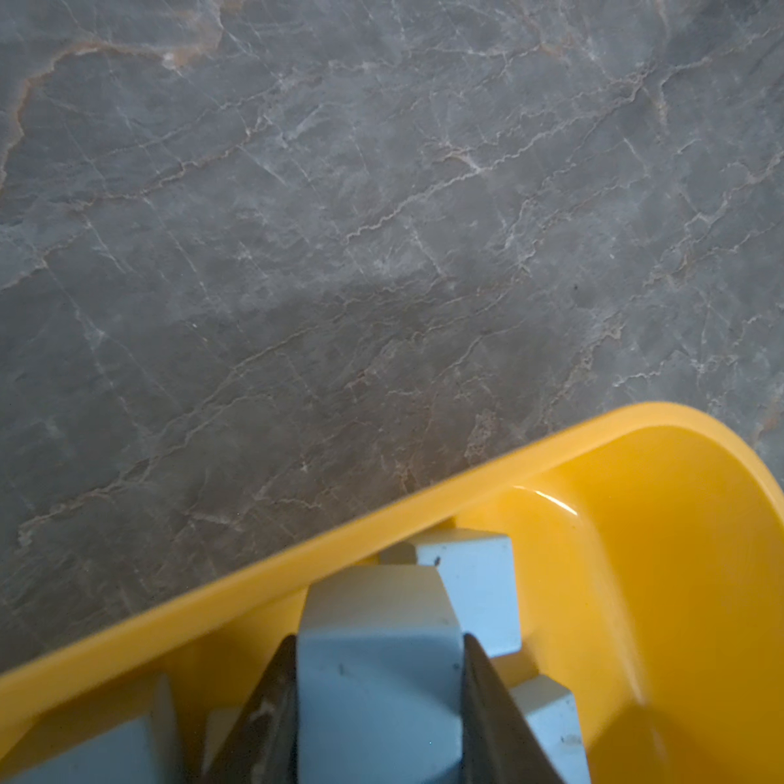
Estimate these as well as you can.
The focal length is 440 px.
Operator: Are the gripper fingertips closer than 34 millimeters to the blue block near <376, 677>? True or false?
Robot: true
